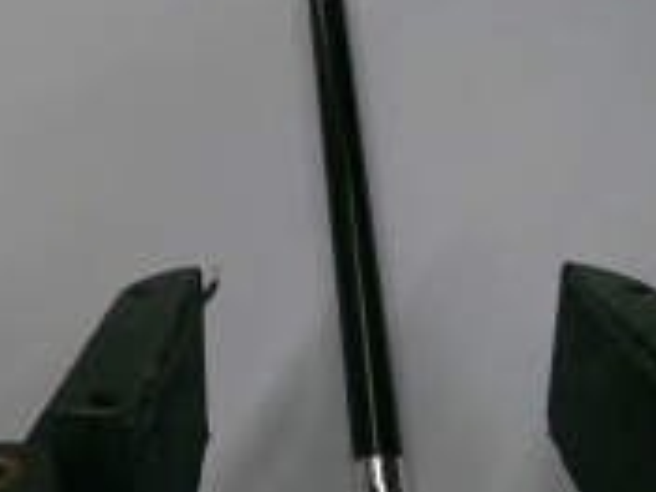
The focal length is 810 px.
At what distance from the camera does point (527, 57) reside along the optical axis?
15.7 centimetres

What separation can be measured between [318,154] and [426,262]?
3.0 centimetres

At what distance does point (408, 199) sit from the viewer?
144mm

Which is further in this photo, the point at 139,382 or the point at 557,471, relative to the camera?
the point at 557,471

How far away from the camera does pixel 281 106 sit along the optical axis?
15.7cm

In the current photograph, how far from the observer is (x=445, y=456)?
122 mm

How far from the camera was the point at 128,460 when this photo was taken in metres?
0.065

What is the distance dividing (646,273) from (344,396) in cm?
5.3

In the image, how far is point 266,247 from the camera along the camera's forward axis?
14.2cm

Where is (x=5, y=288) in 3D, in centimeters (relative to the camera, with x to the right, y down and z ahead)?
(-5.8, 0.8, 14.3)

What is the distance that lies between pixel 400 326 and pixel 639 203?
0.152 ft

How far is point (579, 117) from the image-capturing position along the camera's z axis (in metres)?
0.149

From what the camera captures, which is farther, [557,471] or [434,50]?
[434,50]

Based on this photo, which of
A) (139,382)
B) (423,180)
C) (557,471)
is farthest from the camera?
(423,180)

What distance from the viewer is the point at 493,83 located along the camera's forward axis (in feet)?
0.508

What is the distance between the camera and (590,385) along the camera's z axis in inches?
3.50

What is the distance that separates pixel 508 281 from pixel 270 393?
4.3 cm

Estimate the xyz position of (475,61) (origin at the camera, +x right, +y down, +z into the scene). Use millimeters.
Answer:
(28, -35, 158)

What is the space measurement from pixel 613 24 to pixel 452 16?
0.100ft

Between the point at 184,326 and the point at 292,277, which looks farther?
the point at 292,277

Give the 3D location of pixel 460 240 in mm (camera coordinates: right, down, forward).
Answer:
(22, -1, 140)

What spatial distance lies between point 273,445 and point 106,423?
63mm

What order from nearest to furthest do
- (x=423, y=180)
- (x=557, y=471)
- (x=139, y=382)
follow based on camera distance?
(x=139, y=382) → (x=557, y=471) → (x=423, y=180)
